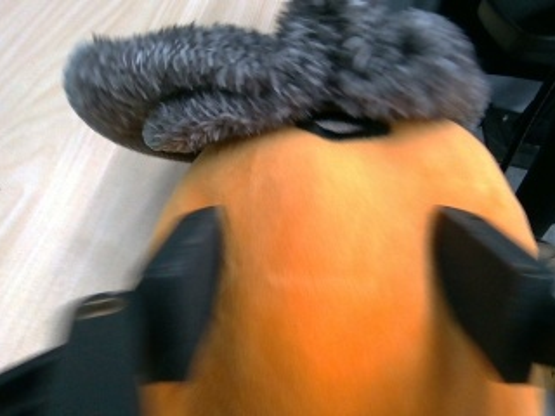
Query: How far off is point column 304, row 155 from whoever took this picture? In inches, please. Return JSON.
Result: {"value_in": 3.5}
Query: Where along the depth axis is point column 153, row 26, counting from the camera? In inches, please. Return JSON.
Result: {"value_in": 11.4}
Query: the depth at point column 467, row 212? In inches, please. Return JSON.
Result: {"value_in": 3.5}
